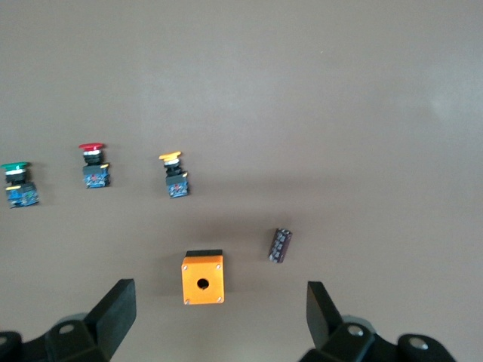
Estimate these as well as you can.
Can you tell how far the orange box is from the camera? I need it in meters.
0.516 meters.

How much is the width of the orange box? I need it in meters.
0.072 meters.

